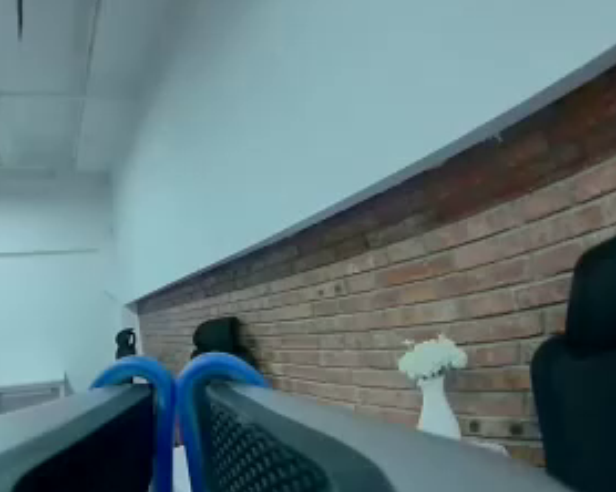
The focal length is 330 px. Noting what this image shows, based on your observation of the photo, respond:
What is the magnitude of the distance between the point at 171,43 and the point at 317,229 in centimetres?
157.9

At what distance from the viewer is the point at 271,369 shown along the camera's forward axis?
1.476m

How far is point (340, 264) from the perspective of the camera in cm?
115.2

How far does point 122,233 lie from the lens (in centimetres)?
306.3

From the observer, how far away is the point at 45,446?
5.0 cm

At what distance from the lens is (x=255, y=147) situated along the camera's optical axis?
1.217m

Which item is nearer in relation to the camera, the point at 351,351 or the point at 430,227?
the point at 430,227

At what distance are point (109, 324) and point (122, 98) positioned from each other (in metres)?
2.462

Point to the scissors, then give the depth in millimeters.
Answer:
[165, 464], 97 millimeters

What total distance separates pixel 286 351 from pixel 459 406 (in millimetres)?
714

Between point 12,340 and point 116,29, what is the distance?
10.638ft

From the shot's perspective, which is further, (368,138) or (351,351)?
(351,351)

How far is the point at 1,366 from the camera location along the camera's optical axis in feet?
7.805

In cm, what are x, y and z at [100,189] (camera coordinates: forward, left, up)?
(348.4, 248.3, 69.1)

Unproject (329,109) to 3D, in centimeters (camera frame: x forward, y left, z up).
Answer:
(93.2, -7.4, 37.9)

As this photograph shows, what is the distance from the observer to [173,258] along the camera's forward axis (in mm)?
1967

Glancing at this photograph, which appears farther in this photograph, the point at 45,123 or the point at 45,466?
the point at 45,123

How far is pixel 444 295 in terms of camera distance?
889 millimetres
